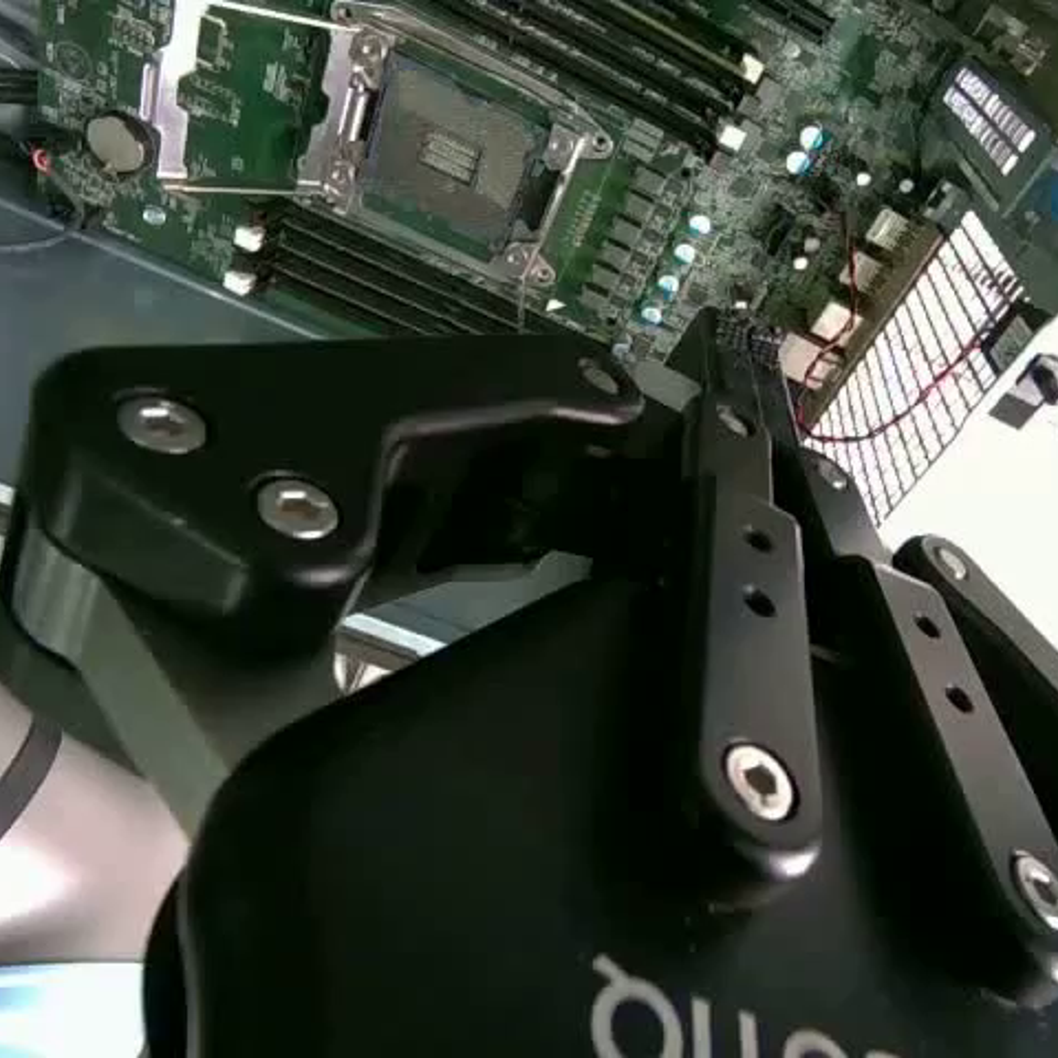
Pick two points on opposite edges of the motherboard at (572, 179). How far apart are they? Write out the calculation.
Physical span ≈ 32.1 cm
Edge pixels: (62, 179), (911, 179)
Apparent span = 911 - 62 = 849 px
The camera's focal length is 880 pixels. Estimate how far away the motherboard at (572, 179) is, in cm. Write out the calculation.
Distance = focal length * physical span / apparent span = 880 * 32.1 / 849 = 33.3 cm
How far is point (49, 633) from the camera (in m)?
0.08
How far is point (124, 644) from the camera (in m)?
0.07
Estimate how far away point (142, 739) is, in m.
0.07
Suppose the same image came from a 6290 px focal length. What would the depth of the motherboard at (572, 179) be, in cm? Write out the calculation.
Distance = focal length * physical span / apparent span = 6290 * 32.1 / 849 = 237.8 cm
